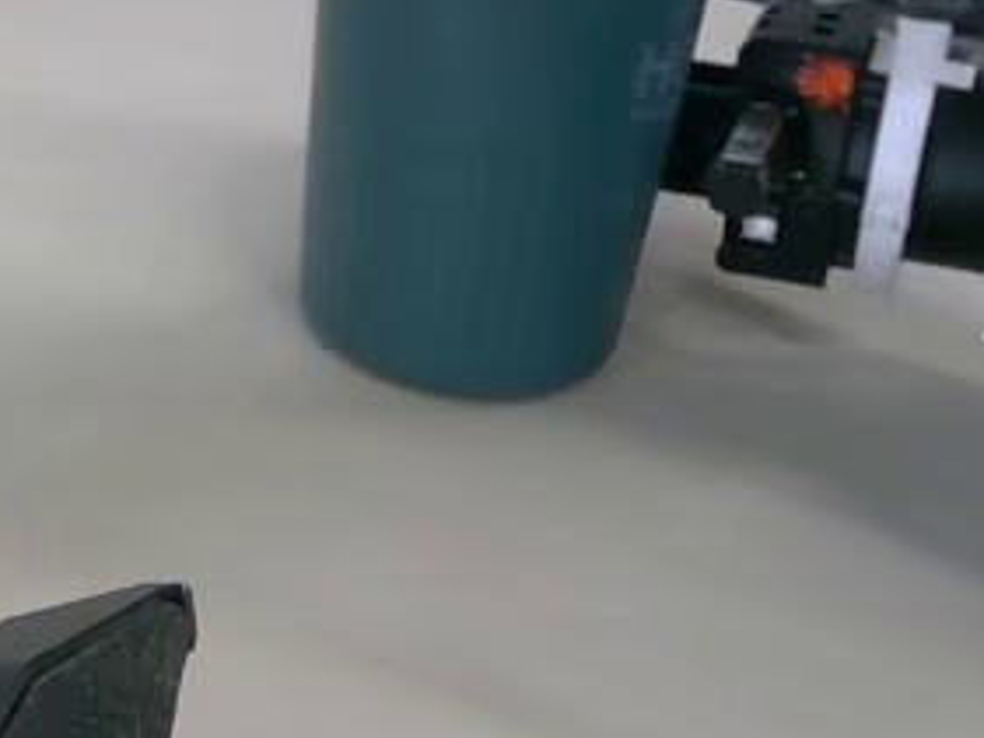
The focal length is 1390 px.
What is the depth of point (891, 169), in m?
0.319
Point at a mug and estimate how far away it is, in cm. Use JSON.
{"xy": [474, 117], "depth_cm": 27.7}
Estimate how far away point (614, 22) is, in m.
0.270
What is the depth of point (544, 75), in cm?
27.2
